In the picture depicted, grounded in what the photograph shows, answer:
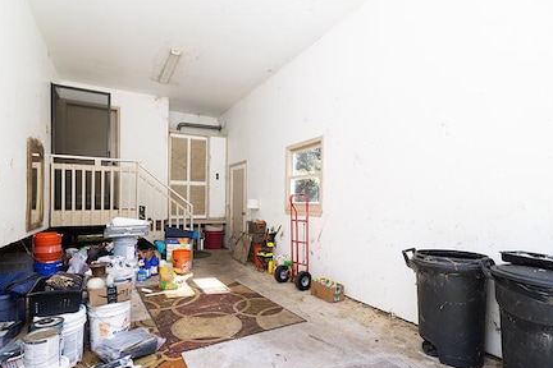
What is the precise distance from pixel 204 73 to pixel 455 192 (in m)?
4.55

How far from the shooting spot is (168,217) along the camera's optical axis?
18.7ft

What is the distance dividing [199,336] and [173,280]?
60.3 inches

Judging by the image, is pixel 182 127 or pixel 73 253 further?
pixel 182 127

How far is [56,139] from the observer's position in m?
4.75

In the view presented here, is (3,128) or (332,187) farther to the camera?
(332,187)

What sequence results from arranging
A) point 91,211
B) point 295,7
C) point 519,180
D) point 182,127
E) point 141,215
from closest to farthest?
point 519,180 → point 295,7 → point 91,211 → point 141,215 → point 182,127

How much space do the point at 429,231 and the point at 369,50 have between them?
2.16 meters

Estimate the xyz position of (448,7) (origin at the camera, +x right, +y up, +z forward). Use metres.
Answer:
(1.50, 1.54, 2.72)

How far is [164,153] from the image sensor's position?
654 cm

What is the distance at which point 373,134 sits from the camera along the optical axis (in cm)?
332

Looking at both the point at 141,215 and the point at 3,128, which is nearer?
the point at 3,128

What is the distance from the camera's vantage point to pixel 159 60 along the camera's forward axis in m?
4.84

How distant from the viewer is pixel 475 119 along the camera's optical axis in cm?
246

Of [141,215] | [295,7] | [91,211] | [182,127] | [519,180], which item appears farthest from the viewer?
[182,127]

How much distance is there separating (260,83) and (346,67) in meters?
2.39

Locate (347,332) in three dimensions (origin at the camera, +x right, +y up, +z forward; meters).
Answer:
(0.64, -1.39, 2.53)

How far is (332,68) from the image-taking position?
401 cm

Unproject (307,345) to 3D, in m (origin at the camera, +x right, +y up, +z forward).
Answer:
(0.25, -1.36, 2.25)

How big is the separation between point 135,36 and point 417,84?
382cm

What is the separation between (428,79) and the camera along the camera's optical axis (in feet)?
9.27

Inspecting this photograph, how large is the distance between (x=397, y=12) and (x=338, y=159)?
5.38 feet

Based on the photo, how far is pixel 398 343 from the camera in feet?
7.74
